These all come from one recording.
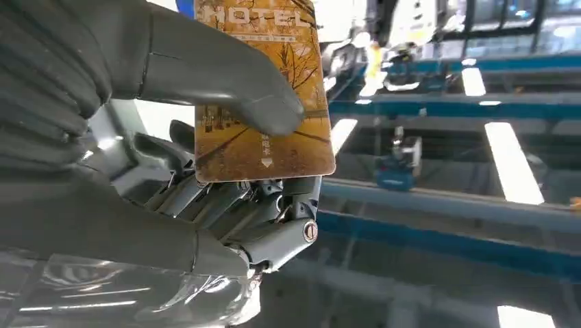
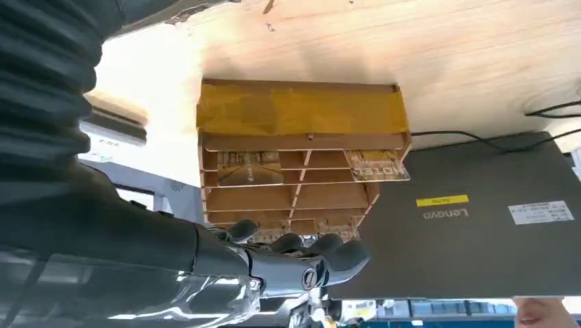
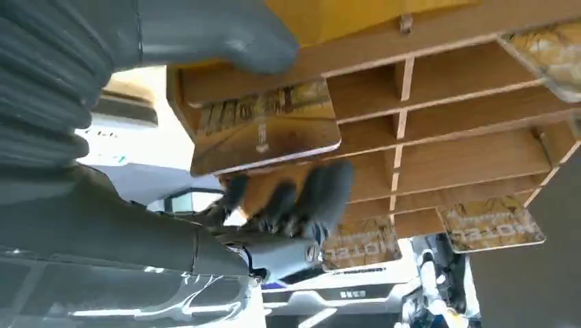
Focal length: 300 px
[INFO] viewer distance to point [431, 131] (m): 0.16
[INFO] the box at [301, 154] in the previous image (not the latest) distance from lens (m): 0.31
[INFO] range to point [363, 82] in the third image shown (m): 0.15
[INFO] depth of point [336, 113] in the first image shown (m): 4.48
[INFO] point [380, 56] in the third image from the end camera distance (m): 1.83
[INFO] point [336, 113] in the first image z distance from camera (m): 4.48
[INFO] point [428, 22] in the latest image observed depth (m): 0.12
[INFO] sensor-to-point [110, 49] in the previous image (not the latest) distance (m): 0.25
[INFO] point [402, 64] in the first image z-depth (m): 1.93
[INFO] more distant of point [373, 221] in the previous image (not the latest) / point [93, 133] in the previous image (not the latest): point [373, 221] in the previous image (not the latest)
